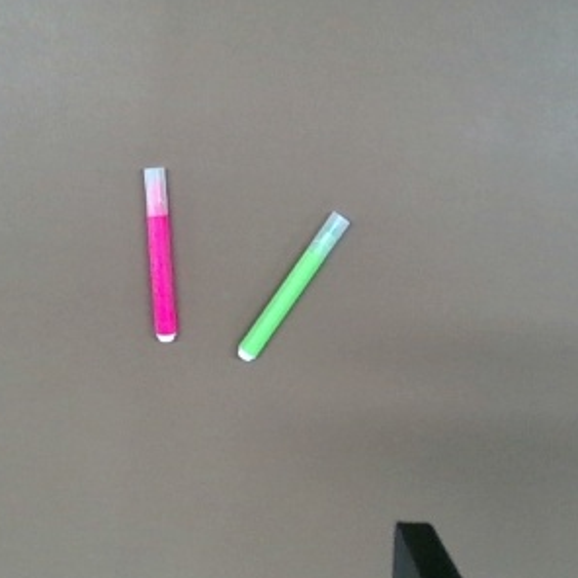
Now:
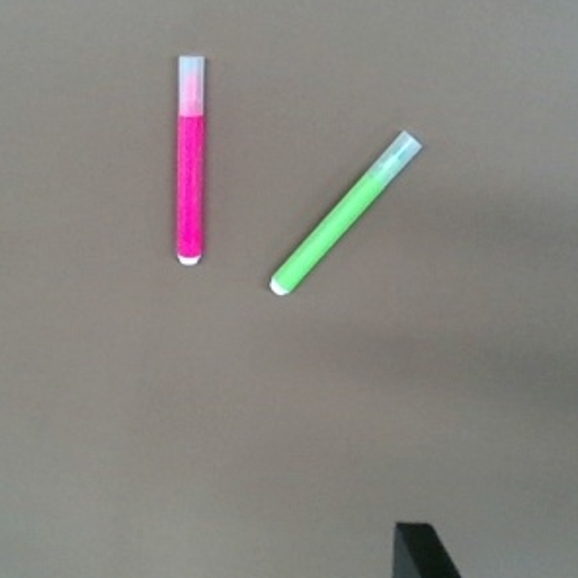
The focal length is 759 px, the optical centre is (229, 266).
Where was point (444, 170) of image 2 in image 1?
[371, 241]
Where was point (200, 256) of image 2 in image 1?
[175, 334]
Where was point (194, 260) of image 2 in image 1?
[170, 337]
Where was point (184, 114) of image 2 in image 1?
[152, 214]
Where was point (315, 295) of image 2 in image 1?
[278, 358]
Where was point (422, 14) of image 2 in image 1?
[335, 119]
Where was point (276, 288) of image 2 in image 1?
[243, 355]
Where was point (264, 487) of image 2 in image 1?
[253, 543]
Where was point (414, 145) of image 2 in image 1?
[343, 222]
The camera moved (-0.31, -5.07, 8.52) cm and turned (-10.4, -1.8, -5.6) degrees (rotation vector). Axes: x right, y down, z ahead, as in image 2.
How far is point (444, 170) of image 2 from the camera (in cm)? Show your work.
In image 1: (371, 241)
Lens distortion: small
With the camera's turn undone = (371, 241) rotated by (10.4, 1.8, 5.6) degrees = (408, 116)
Parallax in y = 116 − 170 = -54 px
Pixels from centre = 116 − 266 = -150 px
Depth = (focal length × move down − pixels from centre × move ahead) / parallax = (759 × (-5.07) − (-150) × 8.52) / (-54) = (-3848.13 − (-1278)) / (-54) = -2570.13 / (-54) = 47.6 cm
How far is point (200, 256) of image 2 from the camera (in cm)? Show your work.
In image 1: (175, 334)
Lens distortion: small
With the camera's turn undone = (175, 334) rotated by (10.4, 1.8, 5.6) degrees = (199, 192)
Parallax in y = 192 − 256 = -64 px
Pixels from centre = 192 − 266 = -74 px
Depth = (focal length × move down − pixels from centre × move ahead) / parallax = (759 × (-5.07) − (-74) × 8.52) / (-64) = (-3848.13 − (-630.48)) / (-64) = -3217.65 / (-64) = 50.3 cm
